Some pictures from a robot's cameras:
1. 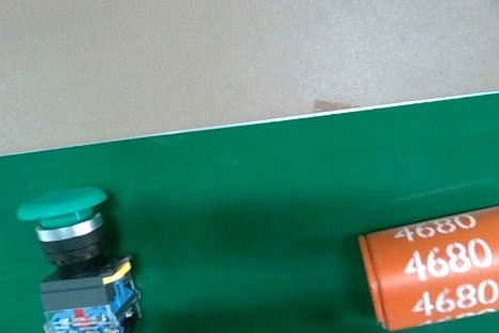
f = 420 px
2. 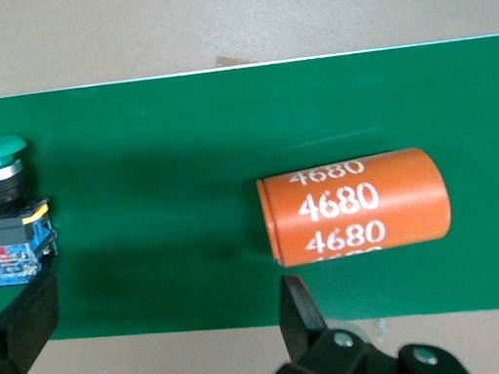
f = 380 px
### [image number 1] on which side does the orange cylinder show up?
right

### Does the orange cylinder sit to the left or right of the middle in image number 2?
right

